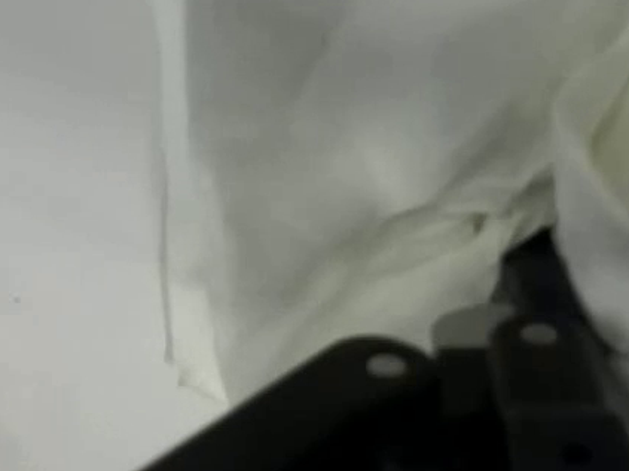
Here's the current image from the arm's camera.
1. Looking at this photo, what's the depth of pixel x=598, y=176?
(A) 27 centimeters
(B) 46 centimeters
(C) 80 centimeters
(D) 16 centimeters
(D) 16 centimeters
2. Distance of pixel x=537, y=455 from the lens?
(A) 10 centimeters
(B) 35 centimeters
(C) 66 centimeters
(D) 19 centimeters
(A) 10 centimeters
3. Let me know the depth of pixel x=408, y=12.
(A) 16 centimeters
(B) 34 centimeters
(A) 16 centimeters
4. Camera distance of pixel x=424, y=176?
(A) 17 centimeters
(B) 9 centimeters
(A) 17 centimeters
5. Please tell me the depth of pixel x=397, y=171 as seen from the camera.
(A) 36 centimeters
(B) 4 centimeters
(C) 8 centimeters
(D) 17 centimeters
(D) 17 centimeters
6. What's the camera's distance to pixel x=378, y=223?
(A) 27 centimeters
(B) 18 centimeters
(B) 18 centimeters
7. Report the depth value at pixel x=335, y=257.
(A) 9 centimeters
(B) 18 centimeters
(B) 18 centimeters
